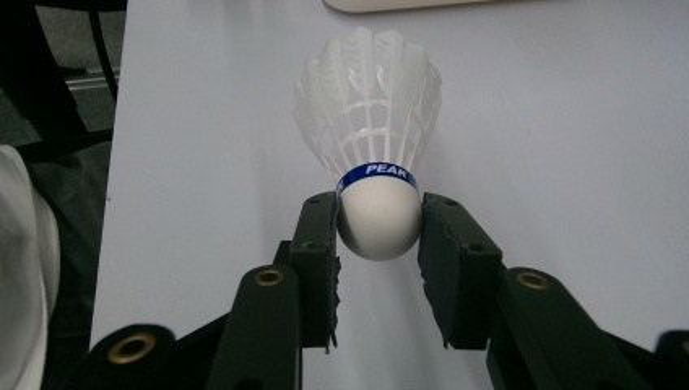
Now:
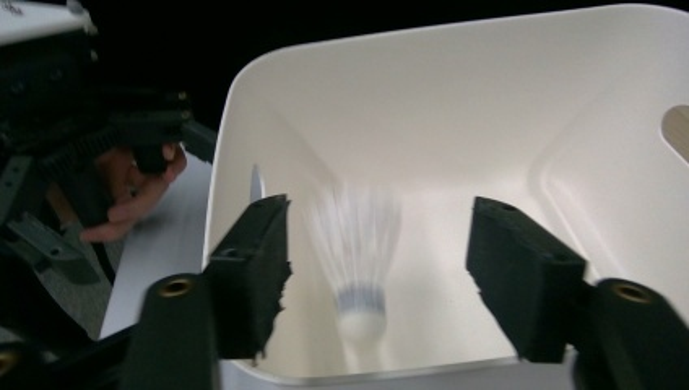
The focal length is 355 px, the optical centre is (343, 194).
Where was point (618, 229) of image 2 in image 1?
out of view
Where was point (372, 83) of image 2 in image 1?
out of view
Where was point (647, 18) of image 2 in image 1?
out of view
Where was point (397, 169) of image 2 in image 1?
out of view
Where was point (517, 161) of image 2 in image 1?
out of view
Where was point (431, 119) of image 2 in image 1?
out of view
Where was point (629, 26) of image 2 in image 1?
out of view
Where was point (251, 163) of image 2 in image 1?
out of view
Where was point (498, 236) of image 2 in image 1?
on the gripper
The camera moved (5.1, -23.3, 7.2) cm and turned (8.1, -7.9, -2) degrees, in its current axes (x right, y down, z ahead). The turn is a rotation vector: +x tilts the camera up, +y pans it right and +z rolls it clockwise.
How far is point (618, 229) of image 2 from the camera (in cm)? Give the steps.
Match in image 1: out of view, so can't triangulate
Depth ≈ 25.7 cm
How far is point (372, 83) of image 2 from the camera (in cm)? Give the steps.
Match in image 1: out of view, so can't triangulate
Depth ≈ 22.9 cm
